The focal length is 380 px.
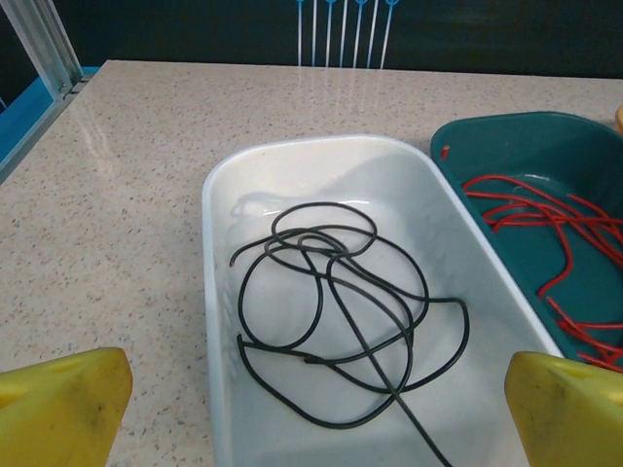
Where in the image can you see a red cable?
[568,255]

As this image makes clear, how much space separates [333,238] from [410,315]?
8.3 centimetres

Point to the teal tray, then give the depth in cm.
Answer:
[488,136], 32.0 cm

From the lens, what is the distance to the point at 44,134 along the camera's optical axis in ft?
1.279

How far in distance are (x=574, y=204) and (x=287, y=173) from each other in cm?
25.4

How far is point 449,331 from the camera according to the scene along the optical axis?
250 millimetres

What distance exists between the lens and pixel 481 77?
0.496 m

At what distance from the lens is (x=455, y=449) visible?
205 mm

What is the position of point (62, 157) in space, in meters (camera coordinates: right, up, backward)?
(-0.243, 0.074, -0.367)

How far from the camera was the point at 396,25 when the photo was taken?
0.470 m

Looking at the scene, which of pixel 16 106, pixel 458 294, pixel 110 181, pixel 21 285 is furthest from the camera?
pixel 16 106

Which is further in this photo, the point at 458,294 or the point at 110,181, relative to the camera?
the point at 110,181

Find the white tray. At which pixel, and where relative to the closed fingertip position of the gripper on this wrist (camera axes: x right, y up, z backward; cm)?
(209, 292), offset (-5.4, 0.4, -10.2)

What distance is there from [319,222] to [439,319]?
119mm

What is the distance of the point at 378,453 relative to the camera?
20.3cm

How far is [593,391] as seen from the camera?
69mm

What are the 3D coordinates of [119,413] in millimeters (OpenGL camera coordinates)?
(-46, -43, -91)

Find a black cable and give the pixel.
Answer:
(341, 322)

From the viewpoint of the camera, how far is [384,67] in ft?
1.667

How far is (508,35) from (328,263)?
410mm

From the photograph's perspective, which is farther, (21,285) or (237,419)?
(21,285)
